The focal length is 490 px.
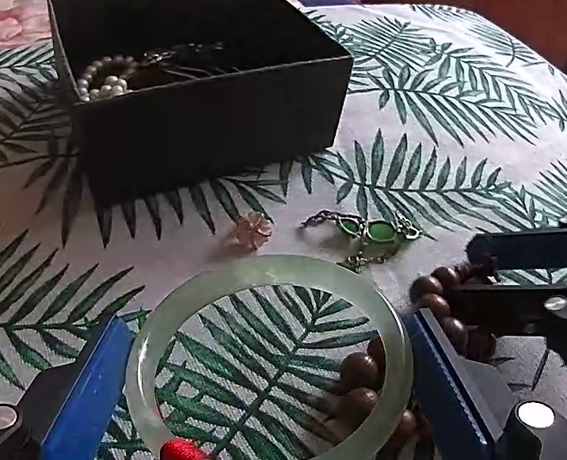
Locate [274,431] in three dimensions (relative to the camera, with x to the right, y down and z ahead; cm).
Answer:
(-0.3, 6.7, 15.2)

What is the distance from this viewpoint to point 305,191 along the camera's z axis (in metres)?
0.231

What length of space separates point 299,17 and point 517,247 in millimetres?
157

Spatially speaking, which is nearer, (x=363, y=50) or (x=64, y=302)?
(x=64, y=302)

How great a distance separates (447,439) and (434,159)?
201mm

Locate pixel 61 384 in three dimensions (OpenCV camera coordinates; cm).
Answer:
(-4.3, 3.1, 8.5)

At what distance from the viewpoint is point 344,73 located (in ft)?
0.712

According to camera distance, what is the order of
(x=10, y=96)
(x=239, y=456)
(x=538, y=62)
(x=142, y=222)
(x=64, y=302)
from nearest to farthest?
(x=239, y=456) < (x=64, y=302) < (x=142, y=222) < (x=10, y=96) < (x=538, y=62)

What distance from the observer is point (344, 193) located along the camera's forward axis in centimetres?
23.2

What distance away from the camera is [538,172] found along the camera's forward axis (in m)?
0.270

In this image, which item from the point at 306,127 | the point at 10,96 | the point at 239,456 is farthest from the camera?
the point at 10,96

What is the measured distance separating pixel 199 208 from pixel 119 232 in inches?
1.45

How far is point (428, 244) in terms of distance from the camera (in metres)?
0.219

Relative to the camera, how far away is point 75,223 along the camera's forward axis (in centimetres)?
19.8

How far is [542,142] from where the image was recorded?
11.65 inches

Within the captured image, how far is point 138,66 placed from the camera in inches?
10.72

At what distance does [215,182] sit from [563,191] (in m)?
0.206

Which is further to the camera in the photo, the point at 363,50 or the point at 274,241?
the point at 363,50

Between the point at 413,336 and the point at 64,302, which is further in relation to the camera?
the point at 64,302

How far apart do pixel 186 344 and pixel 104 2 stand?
0.202 m

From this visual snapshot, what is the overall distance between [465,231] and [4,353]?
209 millimetres

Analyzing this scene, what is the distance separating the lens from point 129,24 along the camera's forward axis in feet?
0.870

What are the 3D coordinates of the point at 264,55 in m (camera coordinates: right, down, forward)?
(-0.011, -0.102, 0.275)
